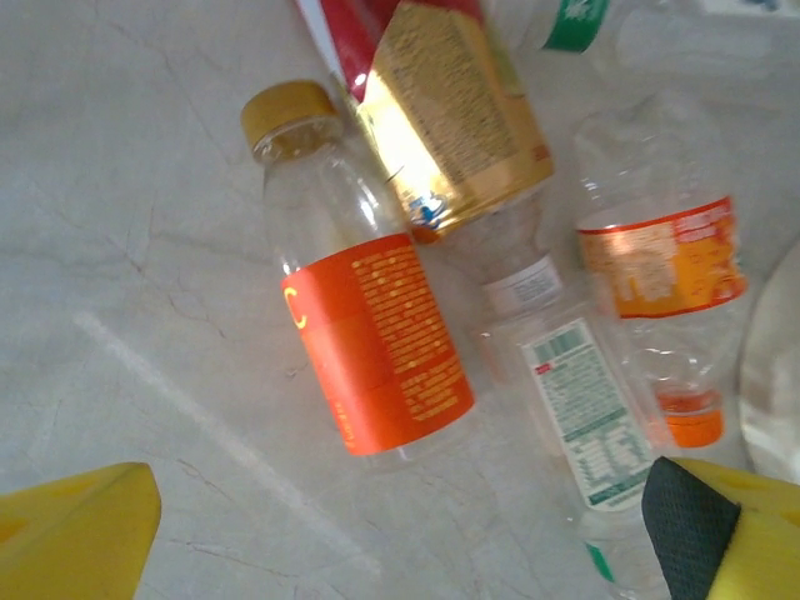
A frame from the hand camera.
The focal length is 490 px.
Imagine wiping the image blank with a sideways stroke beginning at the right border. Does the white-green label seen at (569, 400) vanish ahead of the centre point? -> yes
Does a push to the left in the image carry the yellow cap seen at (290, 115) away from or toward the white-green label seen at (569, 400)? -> away from
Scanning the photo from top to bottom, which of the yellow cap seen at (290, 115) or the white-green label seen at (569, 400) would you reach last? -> the white-green label
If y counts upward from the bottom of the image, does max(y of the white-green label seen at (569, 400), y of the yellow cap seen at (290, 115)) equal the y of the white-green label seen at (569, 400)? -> no
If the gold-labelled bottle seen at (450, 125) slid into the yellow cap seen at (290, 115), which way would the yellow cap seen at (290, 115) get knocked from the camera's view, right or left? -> left
